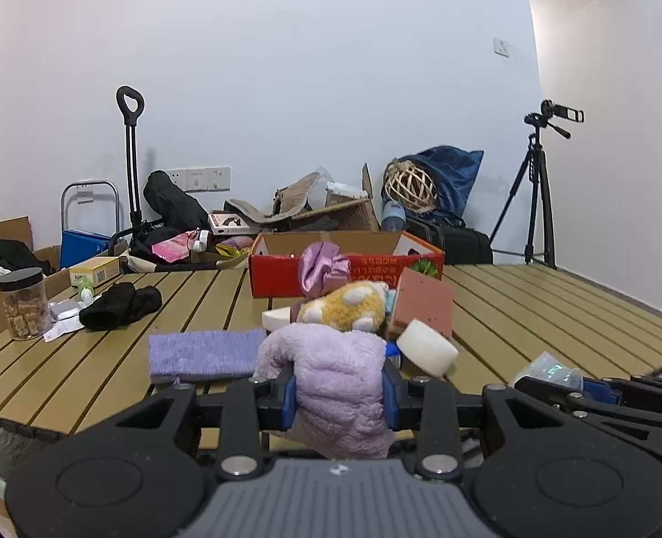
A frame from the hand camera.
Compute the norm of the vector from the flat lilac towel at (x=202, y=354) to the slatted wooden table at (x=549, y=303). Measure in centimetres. 57.0 centimetres.
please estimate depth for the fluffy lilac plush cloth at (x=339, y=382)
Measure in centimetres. 12.4 centimetres.
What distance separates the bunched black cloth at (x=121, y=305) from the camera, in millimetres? 432 millimetres.
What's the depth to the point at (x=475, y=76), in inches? 49.6 inches.
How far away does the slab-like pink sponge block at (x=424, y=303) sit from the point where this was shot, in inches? 15.9 inches.
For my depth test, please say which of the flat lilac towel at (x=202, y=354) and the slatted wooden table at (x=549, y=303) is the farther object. The slatted wooden table.
